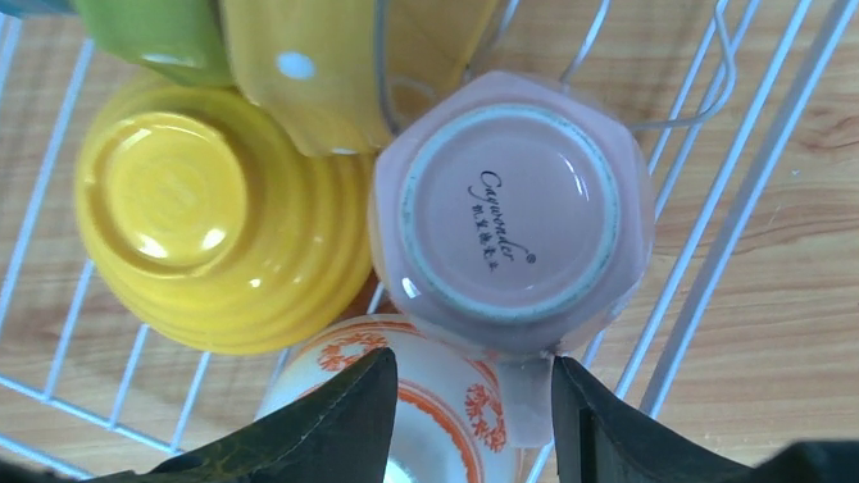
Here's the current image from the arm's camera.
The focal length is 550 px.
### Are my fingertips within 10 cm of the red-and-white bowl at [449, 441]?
yes

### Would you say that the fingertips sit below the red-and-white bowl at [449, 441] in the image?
no

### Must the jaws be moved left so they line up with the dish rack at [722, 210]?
no

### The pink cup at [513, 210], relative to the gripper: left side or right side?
right

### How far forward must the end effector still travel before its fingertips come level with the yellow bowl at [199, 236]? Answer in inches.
2.0 in

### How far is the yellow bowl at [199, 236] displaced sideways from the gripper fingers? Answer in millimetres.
left by 92 mm

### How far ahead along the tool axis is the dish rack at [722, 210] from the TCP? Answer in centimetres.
10.9 cm

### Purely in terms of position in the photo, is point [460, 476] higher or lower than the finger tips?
lower

